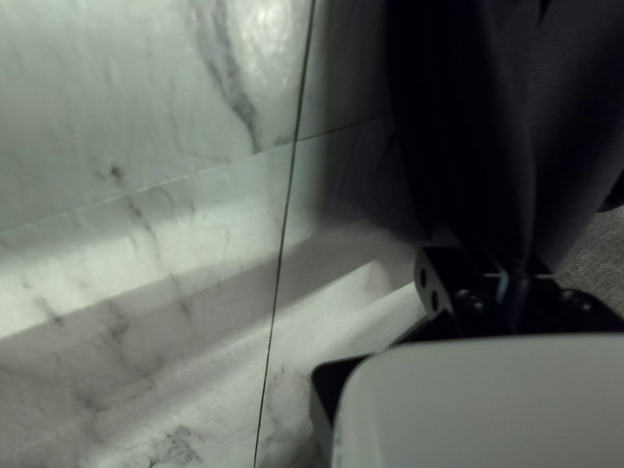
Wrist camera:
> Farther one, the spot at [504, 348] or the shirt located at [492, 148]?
shirt located at [492, 148]
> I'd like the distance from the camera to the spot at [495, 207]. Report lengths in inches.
5.2
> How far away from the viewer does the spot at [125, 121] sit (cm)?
9.1
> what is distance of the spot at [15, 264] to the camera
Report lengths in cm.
9.6
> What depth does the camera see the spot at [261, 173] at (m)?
0.126
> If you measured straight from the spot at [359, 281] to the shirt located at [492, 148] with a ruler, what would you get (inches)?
4.1
